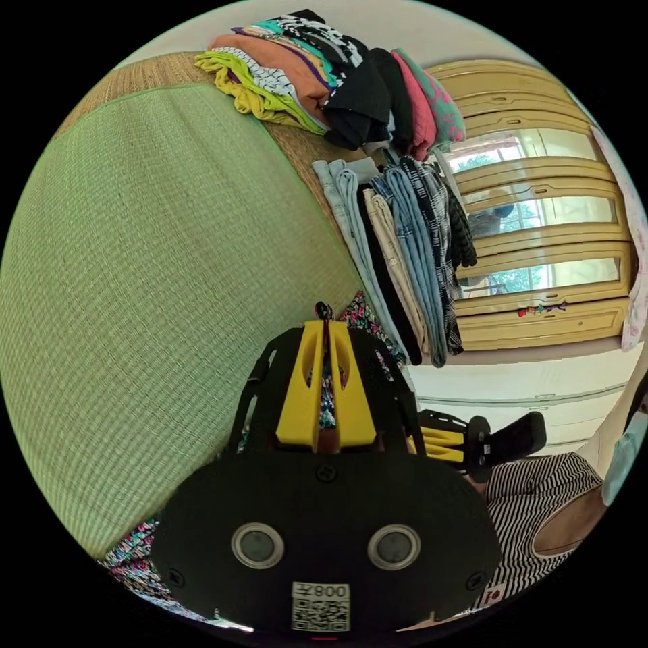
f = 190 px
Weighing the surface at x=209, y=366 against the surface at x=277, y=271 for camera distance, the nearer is the surface at x=209, y=366.
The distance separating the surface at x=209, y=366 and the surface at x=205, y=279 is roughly 86 mm.
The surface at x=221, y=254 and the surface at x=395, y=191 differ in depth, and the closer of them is the surface at x=221, y=254.
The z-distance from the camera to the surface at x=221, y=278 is 175 mm.
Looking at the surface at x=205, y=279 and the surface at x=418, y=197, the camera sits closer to the surface at x=205, y=279.
